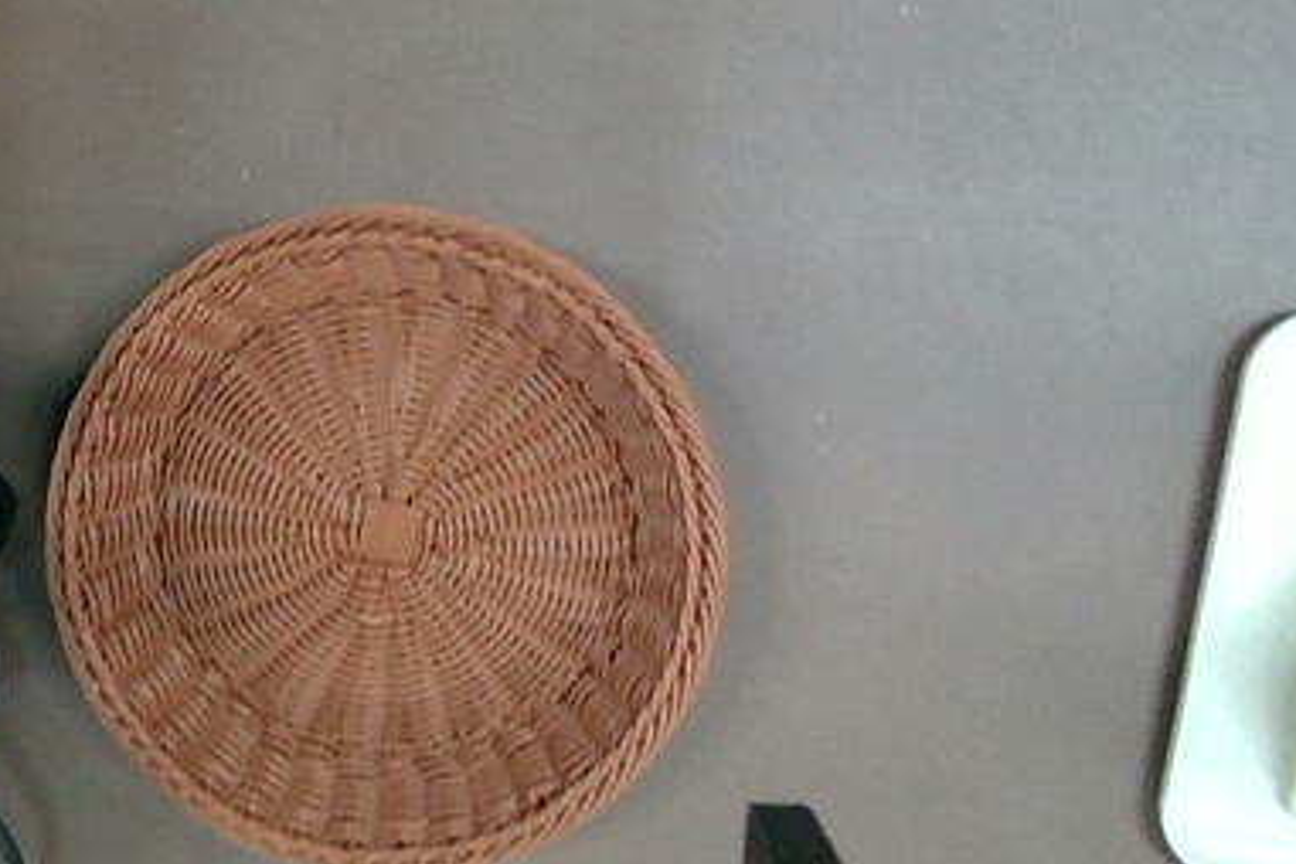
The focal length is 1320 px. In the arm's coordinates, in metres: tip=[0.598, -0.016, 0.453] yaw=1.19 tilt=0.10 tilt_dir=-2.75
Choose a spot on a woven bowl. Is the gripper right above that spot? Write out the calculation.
Woven bowl: at (392, 545)
Spot straight below the gripper: (502, 425)
Gap right in the picture ≈ -0.050 m
Gap up in the picture ≈ -0.056 m
Picture right, in the arm's axes = (cos(yaw), sin(yaw)) = (cos(1.19), sin(1.19)) = (0.372, 0.928)
Picture up, in the arm's axes = (-sin(yaw), cos(yaw)) = (-0.928, 0.372)
Move = gap right × picture right + gap up × picture up = -0.050 × (0.372, 0.928) + (-0.056) × (-0.928, 0.372) = (0.033, -0.067) m
Goal = tip + move = (0.598, -0.016) + (0.033, -0.067) = (0.631, -0.083) m
Length of the move = √(0.033² + (-0.067)²) = 0.075 m
Lined up (within 0.02 m)? 0.075 ≥ 0.02, so no
